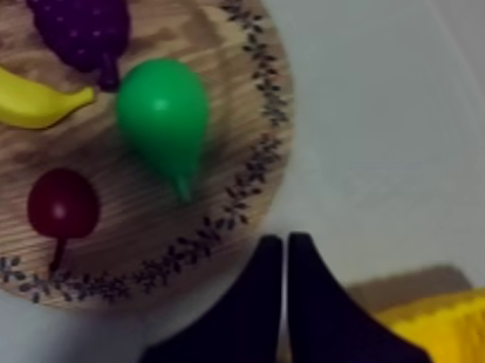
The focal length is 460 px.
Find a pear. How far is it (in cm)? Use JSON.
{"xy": [165, 117], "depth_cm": 26.5}
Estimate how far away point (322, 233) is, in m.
0.354
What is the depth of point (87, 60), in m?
0.275
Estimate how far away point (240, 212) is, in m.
0.314
